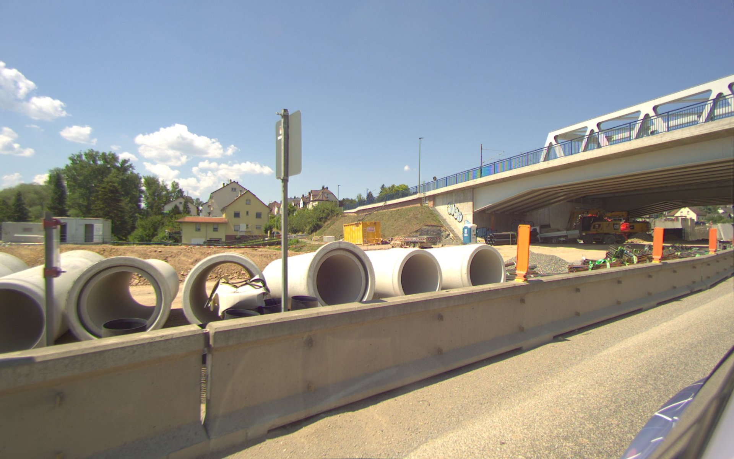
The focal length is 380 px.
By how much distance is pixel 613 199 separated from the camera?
2440 inches

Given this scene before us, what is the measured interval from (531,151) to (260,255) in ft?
94.9

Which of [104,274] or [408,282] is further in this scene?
[408,282]

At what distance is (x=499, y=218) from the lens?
47.8m

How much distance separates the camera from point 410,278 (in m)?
8.02

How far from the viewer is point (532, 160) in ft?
116

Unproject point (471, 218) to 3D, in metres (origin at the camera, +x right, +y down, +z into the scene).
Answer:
(13.22, -0.70, 45.73)

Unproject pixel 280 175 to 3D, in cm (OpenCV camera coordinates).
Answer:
(-69, -40, 320)

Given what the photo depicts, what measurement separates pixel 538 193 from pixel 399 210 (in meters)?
19.6

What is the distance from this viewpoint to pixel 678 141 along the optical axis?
2447cm

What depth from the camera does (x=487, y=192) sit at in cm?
4394

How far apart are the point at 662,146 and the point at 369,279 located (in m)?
28.2

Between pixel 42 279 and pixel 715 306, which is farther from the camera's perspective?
pixel 715 306

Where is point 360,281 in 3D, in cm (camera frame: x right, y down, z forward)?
(-3, 99, 691)

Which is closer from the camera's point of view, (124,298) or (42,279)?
(42,279)

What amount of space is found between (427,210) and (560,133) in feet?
77.4

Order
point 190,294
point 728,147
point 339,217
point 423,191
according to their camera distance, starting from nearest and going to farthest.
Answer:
point 190,294, point 728,147, point 423,191, point 339,217

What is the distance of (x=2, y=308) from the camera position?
5.74 meters

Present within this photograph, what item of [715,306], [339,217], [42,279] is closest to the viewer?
[42,279]

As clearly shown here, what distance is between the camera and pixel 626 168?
28286 millimetres

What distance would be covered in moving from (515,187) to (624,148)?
14552 millimetres

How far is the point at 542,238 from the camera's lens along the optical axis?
43.6 metres

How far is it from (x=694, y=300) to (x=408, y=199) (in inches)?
2082
